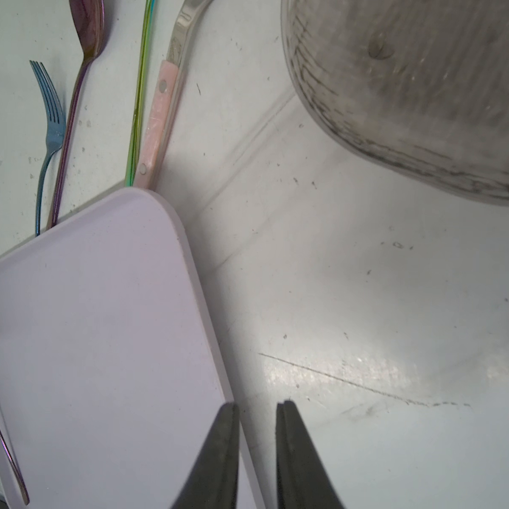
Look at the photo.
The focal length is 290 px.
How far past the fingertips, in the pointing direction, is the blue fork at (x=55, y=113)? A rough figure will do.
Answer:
18 centimetres
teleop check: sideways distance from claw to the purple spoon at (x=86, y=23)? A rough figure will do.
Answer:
12 centimetres to the left
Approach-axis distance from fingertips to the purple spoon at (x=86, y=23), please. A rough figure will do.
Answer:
17 centimetres
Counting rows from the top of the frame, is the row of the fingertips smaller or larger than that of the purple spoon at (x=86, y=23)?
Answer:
Larger
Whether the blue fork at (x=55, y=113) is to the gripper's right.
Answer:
No
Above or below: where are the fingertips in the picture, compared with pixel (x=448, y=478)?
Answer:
Above
